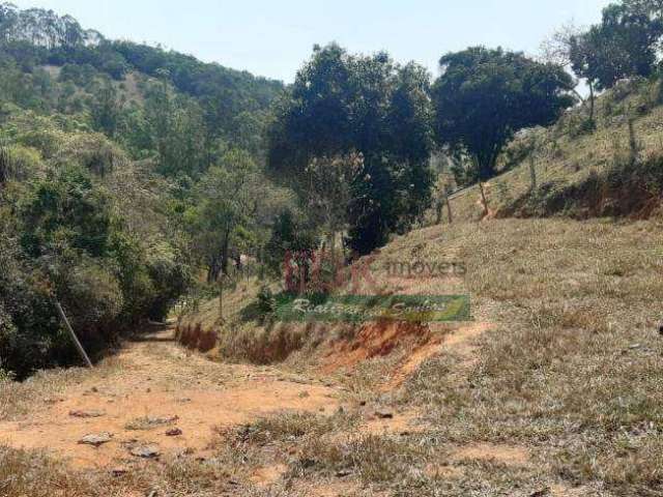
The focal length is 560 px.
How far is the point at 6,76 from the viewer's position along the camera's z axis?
6619 cm

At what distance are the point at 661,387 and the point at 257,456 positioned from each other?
5.62 meters

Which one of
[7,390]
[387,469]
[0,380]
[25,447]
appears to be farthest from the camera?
[0,380]

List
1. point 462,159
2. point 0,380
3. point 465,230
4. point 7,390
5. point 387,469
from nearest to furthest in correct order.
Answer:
point 387,469
point 7,390
point 0,380
point 465,230
point 462,159

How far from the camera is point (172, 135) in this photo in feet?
194

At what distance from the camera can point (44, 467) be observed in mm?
6848

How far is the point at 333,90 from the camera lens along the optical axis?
24750 mm

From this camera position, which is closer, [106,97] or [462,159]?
[462,159]

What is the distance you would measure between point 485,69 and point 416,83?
44.8ft

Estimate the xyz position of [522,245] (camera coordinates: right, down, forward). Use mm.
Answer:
(6078, -82, 17844)

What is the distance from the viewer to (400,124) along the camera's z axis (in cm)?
2548

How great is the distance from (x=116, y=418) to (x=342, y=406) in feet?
12.8

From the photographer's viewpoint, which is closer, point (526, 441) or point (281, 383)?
point (526, 441)

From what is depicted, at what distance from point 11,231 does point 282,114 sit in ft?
39.7

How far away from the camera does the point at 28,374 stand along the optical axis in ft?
62.0

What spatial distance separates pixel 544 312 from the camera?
11891 millimetres

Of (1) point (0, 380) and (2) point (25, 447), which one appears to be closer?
(2) point (25, 447)

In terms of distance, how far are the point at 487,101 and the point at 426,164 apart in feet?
44.7

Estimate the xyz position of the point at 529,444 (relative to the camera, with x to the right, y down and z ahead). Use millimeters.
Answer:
(2447, 2422, 6922)

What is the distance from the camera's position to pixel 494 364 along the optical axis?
9.84 m

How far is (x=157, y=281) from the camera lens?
29797mm

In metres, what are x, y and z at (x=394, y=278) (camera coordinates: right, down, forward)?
(2.04, 0.96, 18.30)

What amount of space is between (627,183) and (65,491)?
18.7m
